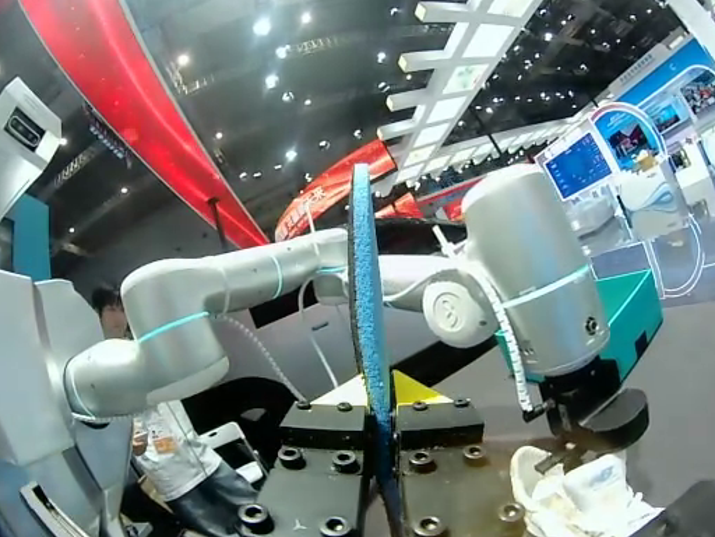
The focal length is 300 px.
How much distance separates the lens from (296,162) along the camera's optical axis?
6.711 meters

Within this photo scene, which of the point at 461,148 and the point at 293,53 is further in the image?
the point at 461,148

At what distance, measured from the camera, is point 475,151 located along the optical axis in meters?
7.319

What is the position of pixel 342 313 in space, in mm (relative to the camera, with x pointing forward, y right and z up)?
(2608, -133, -400)

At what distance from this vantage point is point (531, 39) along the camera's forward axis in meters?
4.696

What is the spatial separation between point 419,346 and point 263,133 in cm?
537.6

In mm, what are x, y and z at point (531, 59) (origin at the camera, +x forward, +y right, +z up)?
(5368, 4453, 5572)

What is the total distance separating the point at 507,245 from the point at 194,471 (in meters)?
1.317

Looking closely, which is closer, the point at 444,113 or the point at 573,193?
the point at 573,193

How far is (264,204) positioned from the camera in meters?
7.244

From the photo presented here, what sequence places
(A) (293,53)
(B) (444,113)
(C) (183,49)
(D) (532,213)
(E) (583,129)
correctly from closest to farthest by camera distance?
(D) (532,213) → (C) (183,49) → (A) (293,53) → (E) (583,129) → (B) (444,113)

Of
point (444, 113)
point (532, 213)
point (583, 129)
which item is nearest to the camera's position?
point (532, 213)

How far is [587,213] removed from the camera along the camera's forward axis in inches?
196.27

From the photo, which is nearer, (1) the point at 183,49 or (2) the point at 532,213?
(2) the point at 532,213

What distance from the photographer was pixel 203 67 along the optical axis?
3.829 metres

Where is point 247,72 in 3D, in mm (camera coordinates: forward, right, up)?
(4277, -2079, 3539)

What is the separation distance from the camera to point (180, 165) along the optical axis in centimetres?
496.3

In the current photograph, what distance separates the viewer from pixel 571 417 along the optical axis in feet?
0.608

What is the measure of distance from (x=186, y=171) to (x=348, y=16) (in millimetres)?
4342

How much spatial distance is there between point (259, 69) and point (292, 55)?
26.03 inches

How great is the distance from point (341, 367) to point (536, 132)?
28.339 ft

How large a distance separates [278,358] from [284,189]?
5516 millimetres

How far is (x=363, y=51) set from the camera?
4.696 meters
